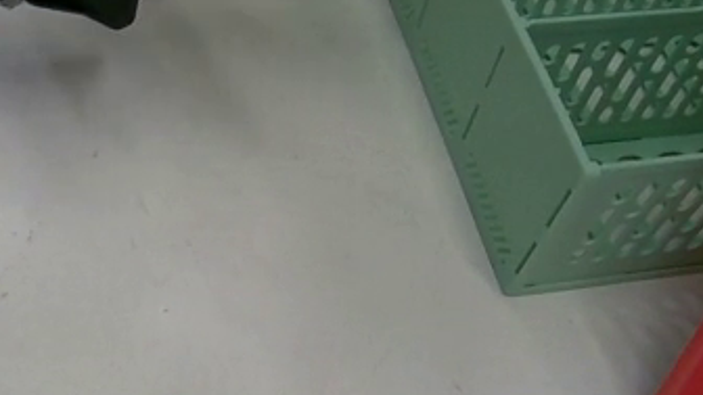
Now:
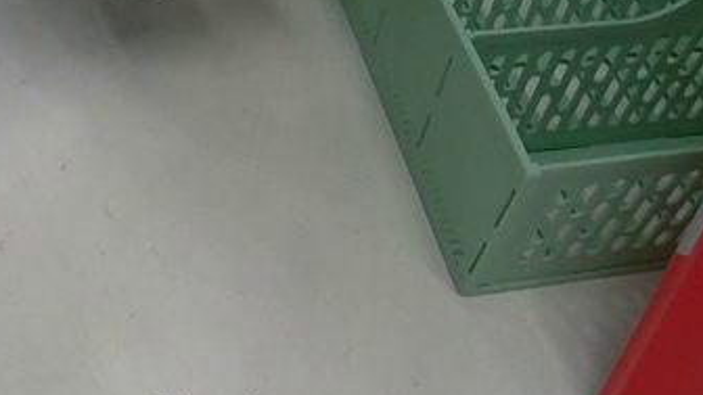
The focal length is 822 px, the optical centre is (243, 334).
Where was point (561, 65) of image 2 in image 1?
[618, 55]
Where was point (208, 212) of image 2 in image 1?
[243, 203]
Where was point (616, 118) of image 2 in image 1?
[671, 110]
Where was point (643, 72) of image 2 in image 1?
out of view
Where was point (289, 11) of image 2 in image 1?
out of view
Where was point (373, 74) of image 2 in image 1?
[416, 60]
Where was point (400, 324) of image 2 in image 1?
[442, 325]
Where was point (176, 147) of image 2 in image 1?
[211, 134]
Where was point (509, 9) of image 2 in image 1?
out of view
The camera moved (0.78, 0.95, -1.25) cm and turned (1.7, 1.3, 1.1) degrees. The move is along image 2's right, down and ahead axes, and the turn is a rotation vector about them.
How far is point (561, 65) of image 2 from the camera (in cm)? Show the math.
In image 1: (618, 55)
Lens distortion: small
With the camera's turn undone = (618, 55) rotated by (-1.7, -1.3, -1.1) degrees = (587, 78)
Disparity in x = 587 - 561 = 26 px
Pixels from centre = 587 - 243 = 344 px
Depth = (focal length * move right - pixels from centre * move ahead) / disparity = (822 * 0.78 - 344 * (-1.25)) / 26 = (641.16 - (-430)) / 26 = 1071.16 / 26 = 41.2 cm
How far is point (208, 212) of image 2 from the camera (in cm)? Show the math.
In image 1: (243, 203)
Lens distortion: small
With the camera's turn undone = (243, 203) rotated by (-1.7, -1.3, -1.1) degrees = (222, 228)
Disparity in y = 228 - 212 = 16 px
Pixels from centre = 228 - 334 = -106 px
Depth = (focal length * move down - pixels from centre * move ahead) / disparity = (822 * 0.95 - (-106) * (-1.25)) / 16 = (780.9 - 132.5) / 16 = 648.4 / 16 = 40.5 cm
